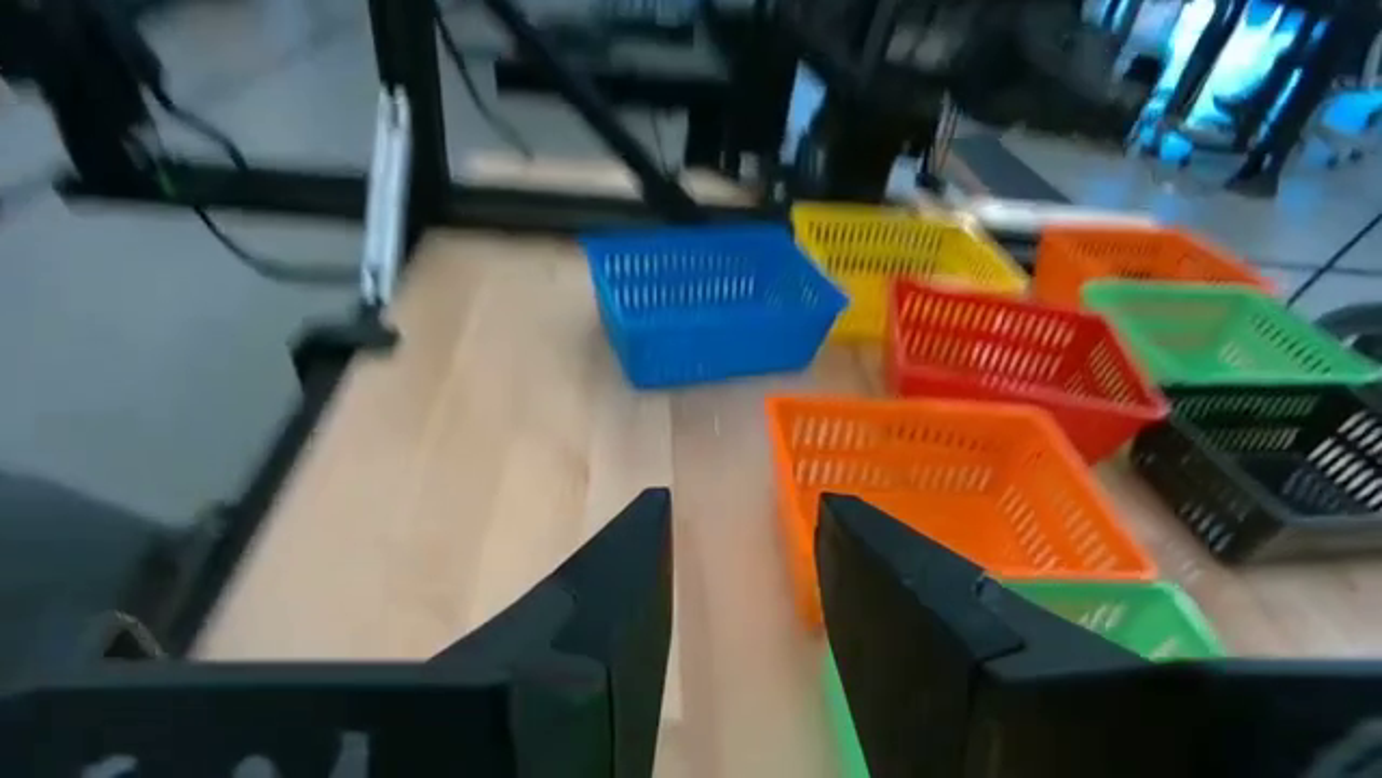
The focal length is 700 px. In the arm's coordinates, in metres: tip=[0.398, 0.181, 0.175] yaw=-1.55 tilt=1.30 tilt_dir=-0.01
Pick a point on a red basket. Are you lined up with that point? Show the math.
Red basket: at (981, 346)
Spot straight below the gripper: below the image
Gap right in the image ~ 0.210 m
Gap up in the image ~ 0.331 m
Image right, in the arm's axes = (cos(yaw), sin(yaw)) = (cos(-1.55), sin(-1.55)) = (0.021, -1.000)
Image up, in the arm's axes = (-sin(yaw), cos(yaw)) = (1.000, 0.021)
Move = gap right * image right + gap up * image up = 0.210 * (0.021, -1.000) + 0.331 * (1.000, 0.021) = (0.335, -0.203) m
Goal = tip + move = (0.398, 0.181) + (0.335, -0.203) = (0.733, -0.022) m
Distance to move = sqrt(0.335**2 + (-0.203)**2) = 0.392 m
Lined up (within 0.02 m)? 0.392 >= 0.02, so no
